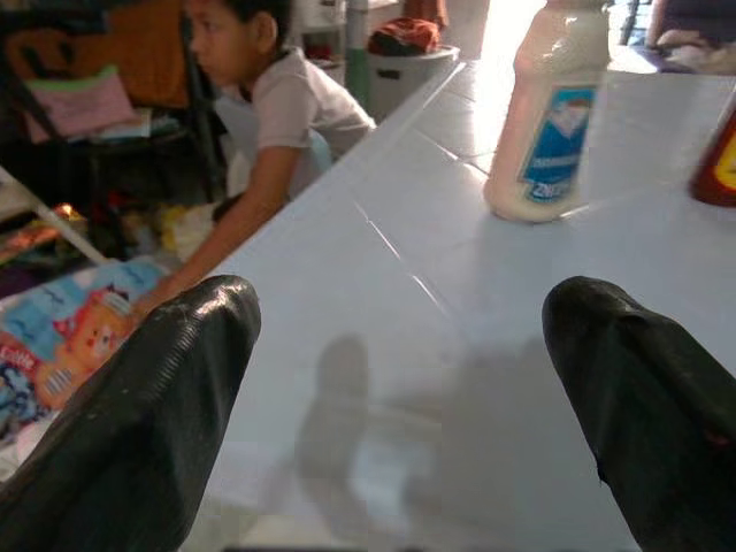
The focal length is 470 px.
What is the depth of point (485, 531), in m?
0.14
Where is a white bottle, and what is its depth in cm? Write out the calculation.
Position in the image: (560, 63)
Endpoints: (512, 99), (588, 117)
Size in the image = √((588 - 512)² + (117 - 99)²) = 78 px
Physical size ≈ 4.2 cm
Distance from the camera = focal length × physical size / size in the image = 470 × 4.2 / 78 = 25.3 cm
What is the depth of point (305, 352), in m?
0.20
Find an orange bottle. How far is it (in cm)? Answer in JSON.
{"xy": [714, 181], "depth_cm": 32.9}
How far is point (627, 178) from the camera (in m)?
0.36
